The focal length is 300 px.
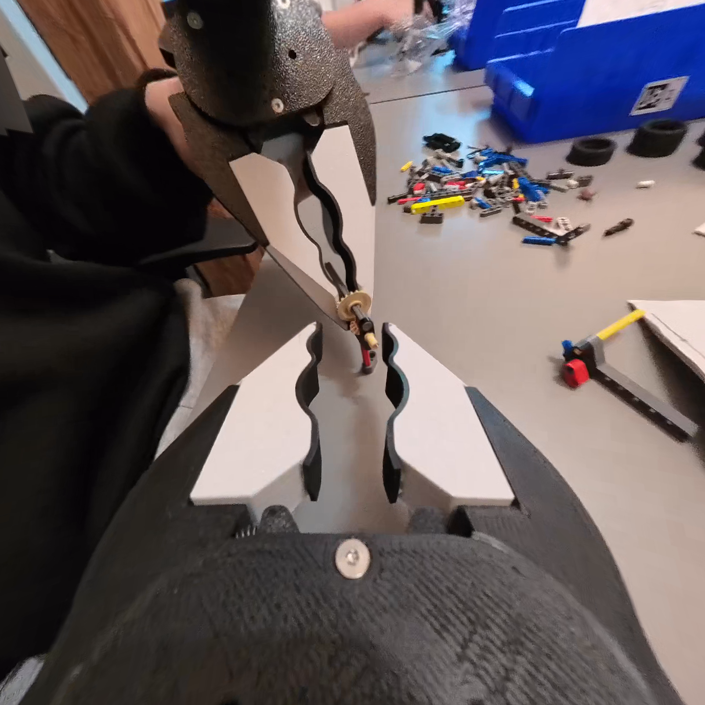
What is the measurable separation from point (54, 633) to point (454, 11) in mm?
1038

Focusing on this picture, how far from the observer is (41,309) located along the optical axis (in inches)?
8.20

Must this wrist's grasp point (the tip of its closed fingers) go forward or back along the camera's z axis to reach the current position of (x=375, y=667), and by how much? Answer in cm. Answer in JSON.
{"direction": "back", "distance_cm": 11.4}

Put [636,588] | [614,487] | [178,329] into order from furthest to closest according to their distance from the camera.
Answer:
1. [178,329]
2. [614,487]
3. [636,588]

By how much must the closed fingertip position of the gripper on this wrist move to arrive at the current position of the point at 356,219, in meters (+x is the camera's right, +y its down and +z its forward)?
(0.002, -0.058, 0.008)

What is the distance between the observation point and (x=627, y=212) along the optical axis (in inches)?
10.66

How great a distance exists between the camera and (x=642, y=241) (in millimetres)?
245

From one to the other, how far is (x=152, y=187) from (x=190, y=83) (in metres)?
0.18

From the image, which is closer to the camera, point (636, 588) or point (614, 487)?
point (636, 588)

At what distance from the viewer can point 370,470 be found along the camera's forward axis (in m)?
0.17

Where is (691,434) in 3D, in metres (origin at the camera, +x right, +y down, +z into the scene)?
(0.169, 0.041, 0.147)

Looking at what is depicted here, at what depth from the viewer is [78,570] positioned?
182mm

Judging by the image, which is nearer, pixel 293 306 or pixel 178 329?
pixel 293 306

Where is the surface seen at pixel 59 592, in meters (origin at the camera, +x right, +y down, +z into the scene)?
(-0.172, 0.141, 0.174)

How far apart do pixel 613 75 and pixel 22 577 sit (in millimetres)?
647

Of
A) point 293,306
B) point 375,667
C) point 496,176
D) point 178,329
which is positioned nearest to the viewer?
point 375,667

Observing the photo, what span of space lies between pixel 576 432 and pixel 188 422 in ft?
0.79

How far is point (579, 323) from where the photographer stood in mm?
206

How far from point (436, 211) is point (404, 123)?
0.31 metres

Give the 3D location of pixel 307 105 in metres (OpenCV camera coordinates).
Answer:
(-0.021, -0.118, 0.141)

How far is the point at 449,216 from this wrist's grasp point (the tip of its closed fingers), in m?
0.23

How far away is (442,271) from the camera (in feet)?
0.85

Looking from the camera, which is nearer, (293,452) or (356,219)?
(293,452)

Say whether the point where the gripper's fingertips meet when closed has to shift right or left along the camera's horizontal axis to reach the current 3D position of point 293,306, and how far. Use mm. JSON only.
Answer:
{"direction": "left", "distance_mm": 52}

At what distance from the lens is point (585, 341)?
0.17 metres

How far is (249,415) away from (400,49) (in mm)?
992

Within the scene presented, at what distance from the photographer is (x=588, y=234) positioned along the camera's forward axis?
0.26 m
